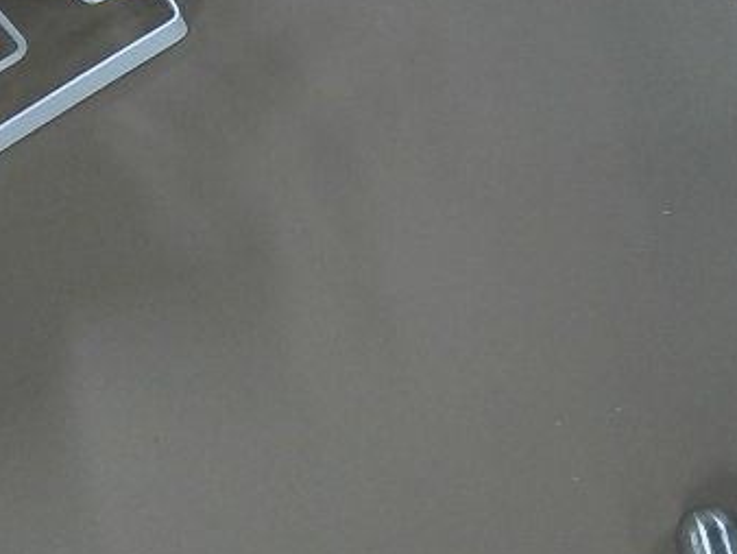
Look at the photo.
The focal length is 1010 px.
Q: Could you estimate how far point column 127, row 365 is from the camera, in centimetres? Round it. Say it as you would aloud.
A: Thirty-nine centimetres.
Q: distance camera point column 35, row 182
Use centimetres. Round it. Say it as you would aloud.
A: Forty centimetres.
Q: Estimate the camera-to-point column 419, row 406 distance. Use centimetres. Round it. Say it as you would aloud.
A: Thirty-eight centimetres.
